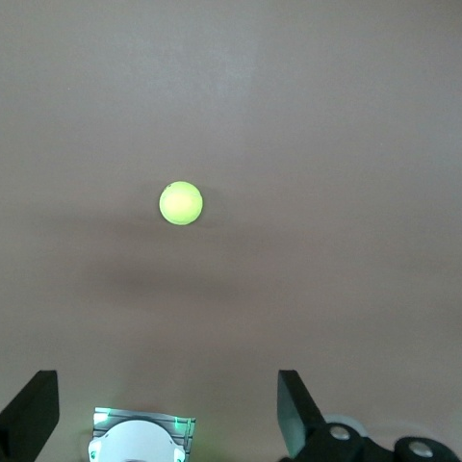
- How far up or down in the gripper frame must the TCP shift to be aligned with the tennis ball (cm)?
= up: 8.0
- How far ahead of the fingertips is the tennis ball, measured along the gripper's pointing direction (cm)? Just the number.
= 39.5
